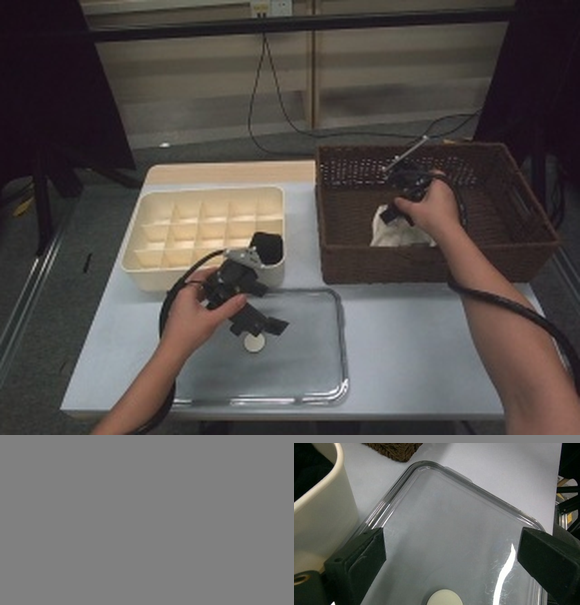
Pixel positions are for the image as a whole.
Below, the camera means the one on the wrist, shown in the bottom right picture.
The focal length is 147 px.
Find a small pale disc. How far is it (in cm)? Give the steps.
Position in the image: (444, 598)
Edges: (430, 597), (459, 597)
Span in the image = 459 - 430 = 29 px
True span ≈ 2.7 cm
Distance from the camera = focal length * true span / span in the image = 147 * 2.7 / 29 = 13.7 cm
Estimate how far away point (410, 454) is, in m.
0.182
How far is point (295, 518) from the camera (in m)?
0.065
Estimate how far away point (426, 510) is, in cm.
16.4
